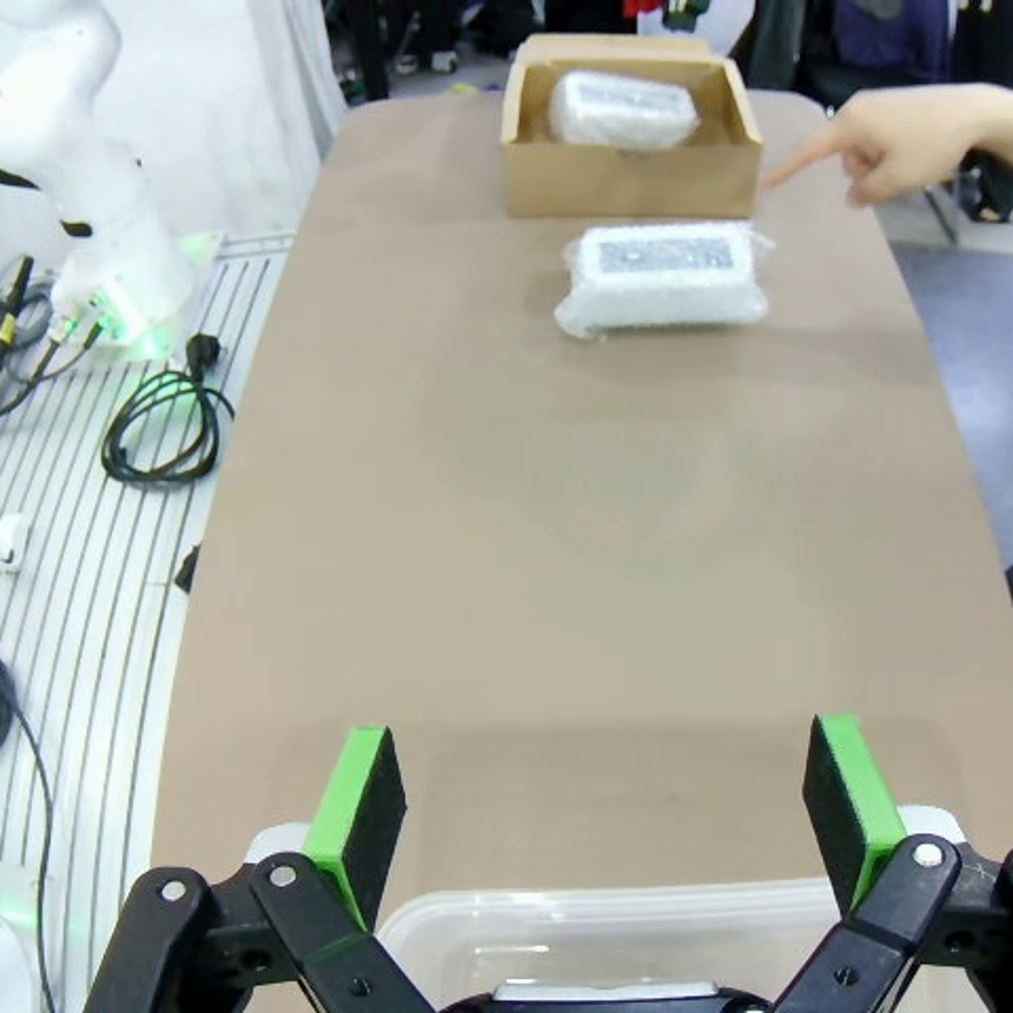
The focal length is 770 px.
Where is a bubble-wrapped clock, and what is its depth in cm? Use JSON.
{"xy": [663, 275], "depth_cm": 58.9}
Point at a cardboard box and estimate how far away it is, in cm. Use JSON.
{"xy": [625, 174], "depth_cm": 66.8}
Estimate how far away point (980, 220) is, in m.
2.196
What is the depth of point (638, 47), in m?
0.754
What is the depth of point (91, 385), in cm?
79.1
